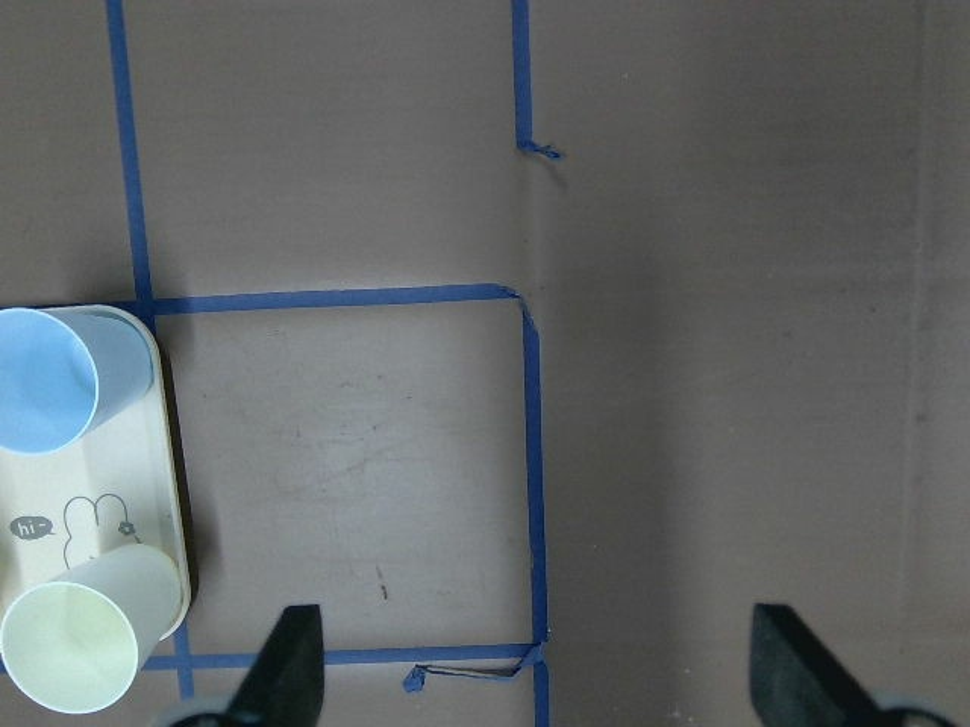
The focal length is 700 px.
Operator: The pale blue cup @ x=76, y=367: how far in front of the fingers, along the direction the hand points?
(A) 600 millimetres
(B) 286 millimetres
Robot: B
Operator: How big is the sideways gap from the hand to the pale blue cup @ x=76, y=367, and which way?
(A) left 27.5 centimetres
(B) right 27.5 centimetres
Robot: A
